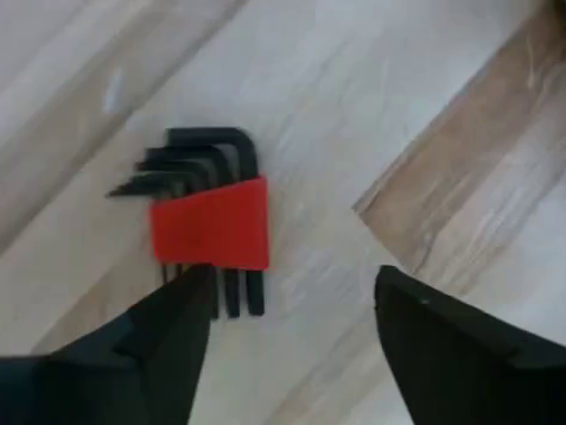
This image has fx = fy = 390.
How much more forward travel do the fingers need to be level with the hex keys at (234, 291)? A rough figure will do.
roughly 1 cm
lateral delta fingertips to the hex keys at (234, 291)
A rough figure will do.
left: 2 cm
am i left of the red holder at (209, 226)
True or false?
false
